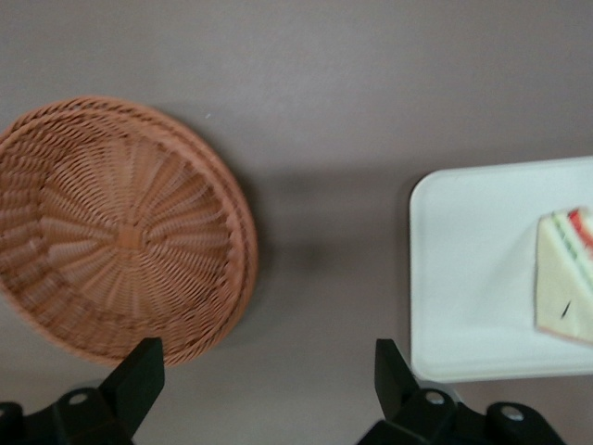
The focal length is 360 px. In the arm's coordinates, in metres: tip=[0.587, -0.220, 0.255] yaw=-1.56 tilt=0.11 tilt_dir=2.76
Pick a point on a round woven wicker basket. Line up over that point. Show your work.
Round woven wicker basket: pixel (128, 245)
Going straight down, the gripper lands at: (295, 215)
Gap right in the image ≈ -0.190 m
Gap up in the image ≈ -0.031 m
Image right, in the arm's axes = (cos(yaw), sin(yaw)) = (cos(-1.56), sin(-1.56)) = (0.011, -1.000)
Image up, in the arm's axes = (-sin(yaw), cos(yaw)) = (1.000, 0.011)
Move = gap right × image right + gap up × image up = -0.190 × (0.011, -1.000) + (-0.031) × (1.000, 0.011) = (-0.033, 0.190) m
New position = tip + move = (0.587, -0.220) + (-0.033, 0.190) = (0.554, -0.030) m
Distance to move = √((-0.033)² + 0.190²) = 0.193 m
Lined up already (within 0.02 m)? 0.193 ≥ 0.02, so no
